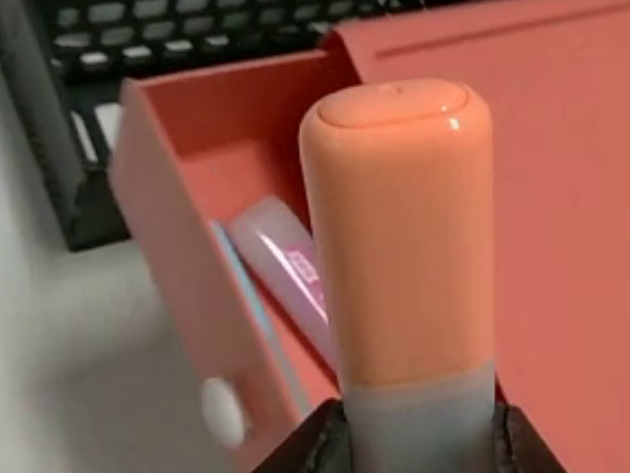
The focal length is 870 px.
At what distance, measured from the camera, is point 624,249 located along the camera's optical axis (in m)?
0.283

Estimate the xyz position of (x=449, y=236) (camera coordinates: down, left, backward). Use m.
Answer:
(0.000, -0.018, -0.115)

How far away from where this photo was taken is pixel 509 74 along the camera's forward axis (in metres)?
0.293

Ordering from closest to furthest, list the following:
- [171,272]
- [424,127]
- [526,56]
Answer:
[424,127] → [171,272] → [526,56]

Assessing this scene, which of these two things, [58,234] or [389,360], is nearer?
[389,360]

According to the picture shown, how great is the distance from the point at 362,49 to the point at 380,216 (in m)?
0.171

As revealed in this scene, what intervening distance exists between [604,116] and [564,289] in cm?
7.1

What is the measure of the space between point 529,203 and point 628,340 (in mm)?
56

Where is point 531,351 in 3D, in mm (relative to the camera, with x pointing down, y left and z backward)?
(35, -65, -256)

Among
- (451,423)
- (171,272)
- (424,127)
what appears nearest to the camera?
(424,127)

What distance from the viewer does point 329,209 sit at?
0.115 metres

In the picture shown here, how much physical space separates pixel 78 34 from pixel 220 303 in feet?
0.768

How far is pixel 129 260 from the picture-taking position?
0.459 meters

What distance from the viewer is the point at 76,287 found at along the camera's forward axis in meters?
0.446

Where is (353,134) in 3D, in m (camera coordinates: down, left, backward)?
(-0.012, -0.005, -0.110)

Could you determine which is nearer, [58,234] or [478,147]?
[478,147]

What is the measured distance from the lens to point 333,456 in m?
0.121

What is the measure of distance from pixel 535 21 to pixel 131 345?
0.252m

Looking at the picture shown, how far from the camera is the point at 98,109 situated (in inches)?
18.83

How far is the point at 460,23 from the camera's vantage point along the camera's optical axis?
29.2 cm

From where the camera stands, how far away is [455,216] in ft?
0.373

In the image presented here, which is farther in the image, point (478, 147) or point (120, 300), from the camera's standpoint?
point (120, 300)

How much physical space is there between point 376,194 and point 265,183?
8.37 inches
